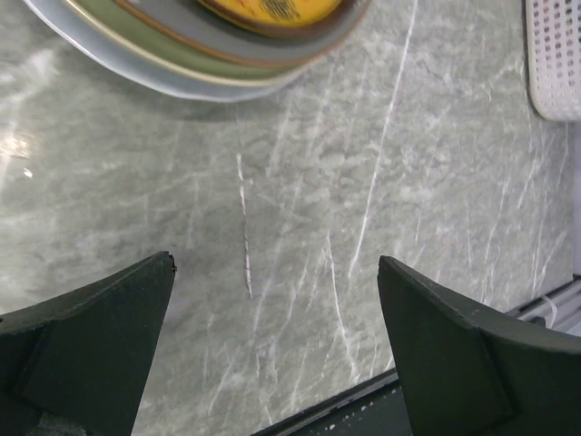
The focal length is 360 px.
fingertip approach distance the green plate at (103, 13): 3 inches
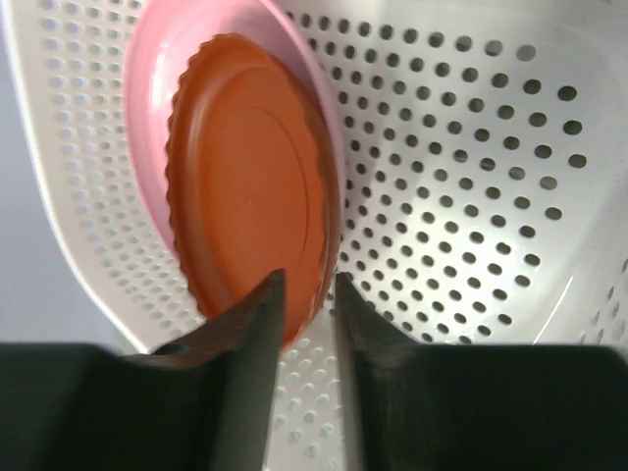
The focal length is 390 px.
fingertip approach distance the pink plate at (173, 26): 7 inches
